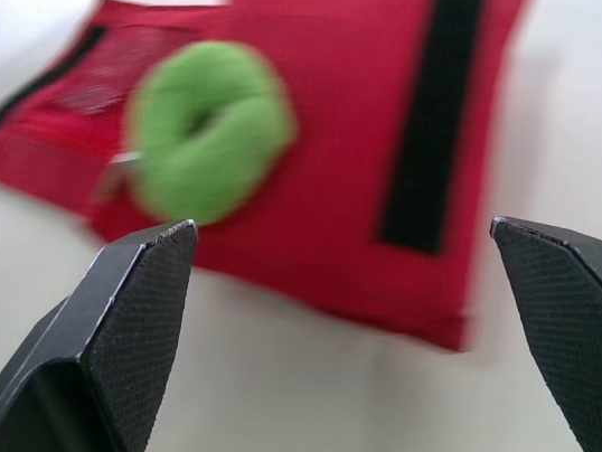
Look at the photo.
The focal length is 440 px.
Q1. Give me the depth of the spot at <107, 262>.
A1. 7.2 cm

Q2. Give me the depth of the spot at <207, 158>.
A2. 13.9 cm

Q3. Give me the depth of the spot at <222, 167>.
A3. 14.2 cm

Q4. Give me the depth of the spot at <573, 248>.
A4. 7.5 cm

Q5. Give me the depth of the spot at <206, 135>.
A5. 14.3 cm

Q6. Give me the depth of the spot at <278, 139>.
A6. 15.2 cm

